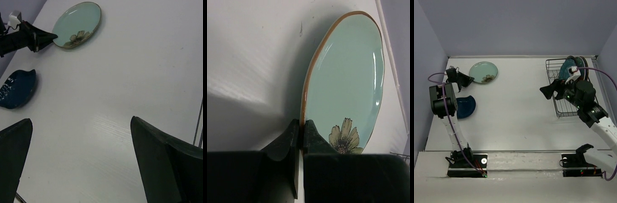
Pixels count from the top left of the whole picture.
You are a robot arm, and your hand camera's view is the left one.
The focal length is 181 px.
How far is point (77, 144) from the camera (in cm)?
45.5
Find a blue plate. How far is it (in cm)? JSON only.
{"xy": [16, 90], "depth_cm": 63.9}
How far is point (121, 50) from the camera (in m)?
0.505
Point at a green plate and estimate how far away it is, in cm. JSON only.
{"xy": [76, 25], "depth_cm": 63.6}
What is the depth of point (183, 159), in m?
0.069
